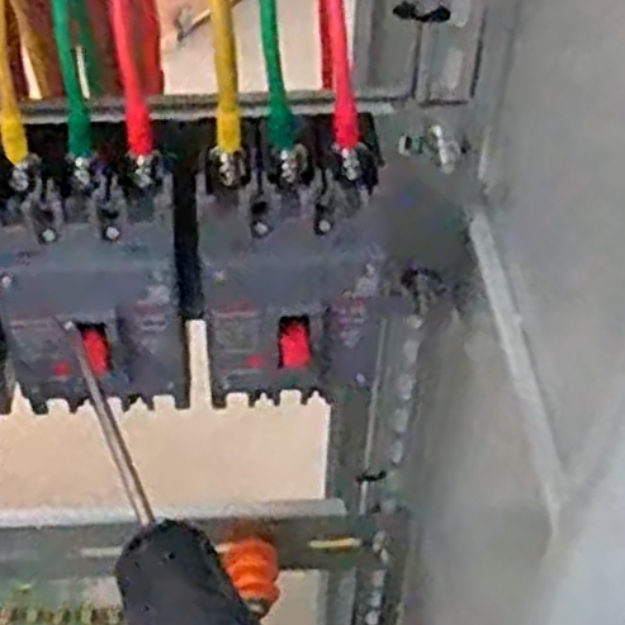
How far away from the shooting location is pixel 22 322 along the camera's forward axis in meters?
0.40

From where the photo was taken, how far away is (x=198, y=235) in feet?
1.28

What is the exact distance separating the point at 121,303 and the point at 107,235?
0.097 feet

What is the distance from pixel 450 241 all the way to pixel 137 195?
0.17 metres

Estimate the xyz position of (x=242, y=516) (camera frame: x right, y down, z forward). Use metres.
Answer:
(-0.045, 0.130, 0.647)

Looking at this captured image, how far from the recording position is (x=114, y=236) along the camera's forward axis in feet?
1.28

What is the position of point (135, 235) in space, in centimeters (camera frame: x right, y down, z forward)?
(-7.1, -3.1, 39.1)

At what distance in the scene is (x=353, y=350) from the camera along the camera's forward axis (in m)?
0.44

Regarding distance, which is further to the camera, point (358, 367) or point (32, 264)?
point (358, 367)

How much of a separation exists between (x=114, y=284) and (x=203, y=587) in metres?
0.13

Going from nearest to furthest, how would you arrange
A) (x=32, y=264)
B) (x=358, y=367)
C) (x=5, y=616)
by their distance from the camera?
1. (x=32, y=264)
2. (x=358, y=367)
3. (x=5, y=616)

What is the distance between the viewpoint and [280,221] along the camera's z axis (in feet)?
1.30

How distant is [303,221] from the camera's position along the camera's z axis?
1.300ft

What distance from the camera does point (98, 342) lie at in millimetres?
415

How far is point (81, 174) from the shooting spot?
39.6 cm

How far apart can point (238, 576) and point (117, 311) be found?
0.30 meters

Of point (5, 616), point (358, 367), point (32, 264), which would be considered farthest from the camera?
point (5, 616)

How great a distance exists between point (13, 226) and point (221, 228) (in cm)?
8.4

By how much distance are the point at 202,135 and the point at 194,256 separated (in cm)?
5.0

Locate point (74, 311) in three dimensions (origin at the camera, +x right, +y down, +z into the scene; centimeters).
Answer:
(-9.7, 0.0, 40.0)

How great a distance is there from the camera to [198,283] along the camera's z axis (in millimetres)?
398

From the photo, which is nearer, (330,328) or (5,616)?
(330,328)

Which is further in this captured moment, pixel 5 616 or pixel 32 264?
pixel 5 616
